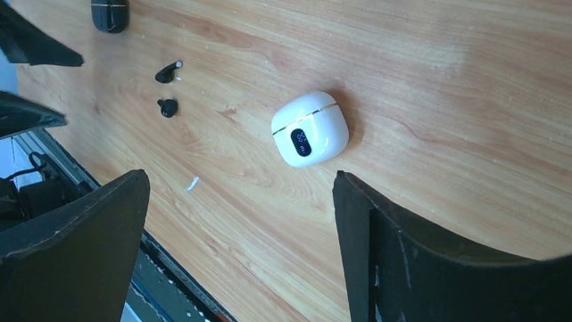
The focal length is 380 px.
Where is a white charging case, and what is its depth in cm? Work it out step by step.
Pixel: (309, 125)
Opposite edges: (296, 99), (322, 160)
Size in pixels = sqrt((322 - 296)^2 + (160 - 99)^2) = 66 px
Real size: about 4.3 cm
Distance from the camera = focal length * real size / size in pixels = 380 * 4.3 / 66 = 24.8 cm
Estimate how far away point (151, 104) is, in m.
0.413
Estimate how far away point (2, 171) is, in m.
0.873
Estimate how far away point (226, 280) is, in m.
0.380
